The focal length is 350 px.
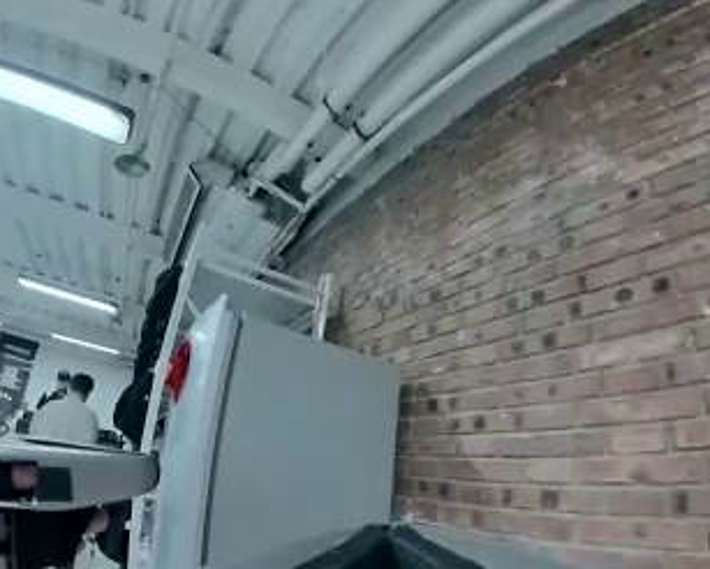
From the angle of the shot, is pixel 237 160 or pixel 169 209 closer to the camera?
pixel 237 160

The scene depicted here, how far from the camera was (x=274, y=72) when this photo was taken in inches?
67.08

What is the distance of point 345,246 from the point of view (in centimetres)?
179.6

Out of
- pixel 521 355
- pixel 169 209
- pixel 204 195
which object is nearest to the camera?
pixel 521 355

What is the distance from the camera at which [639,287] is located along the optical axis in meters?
0.582

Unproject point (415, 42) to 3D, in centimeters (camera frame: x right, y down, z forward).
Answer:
(22.1, -98.2, 131.1)

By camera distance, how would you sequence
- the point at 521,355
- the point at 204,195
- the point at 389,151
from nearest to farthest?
the point at 521,355
the point at 389,151
the point at 204,195

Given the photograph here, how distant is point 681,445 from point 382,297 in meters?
1.055

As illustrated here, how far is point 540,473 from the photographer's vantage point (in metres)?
0.597

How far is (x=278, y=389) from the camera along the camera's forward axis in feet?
2.451

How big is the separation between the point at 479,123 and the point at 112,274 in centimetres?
445.0

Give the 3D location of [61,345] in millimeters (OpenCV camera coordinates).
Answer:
(-4901, 790, 4895)

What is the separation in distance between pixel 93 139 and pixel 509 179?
2652 millimetres

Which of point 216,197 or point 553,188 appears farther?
point 216,197

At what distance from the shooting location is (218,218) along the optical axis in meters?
2.283

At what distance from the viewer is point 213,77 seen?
159.8 centimetres

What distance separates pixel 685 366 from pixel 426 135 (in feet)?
4.451

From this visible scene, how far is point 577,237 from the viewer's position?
2.455ft

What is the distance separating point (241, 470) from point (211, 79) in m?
1.733

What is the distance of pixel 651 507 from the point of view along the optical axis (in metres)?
0.398

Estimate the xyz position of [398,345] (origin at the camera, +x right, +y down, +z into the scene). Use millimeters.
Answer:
(147, 203, 1150)

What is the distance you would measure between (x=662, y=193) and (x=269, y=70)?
5.792 feet

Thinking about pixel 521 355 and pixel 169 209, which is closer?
pixel 521 355
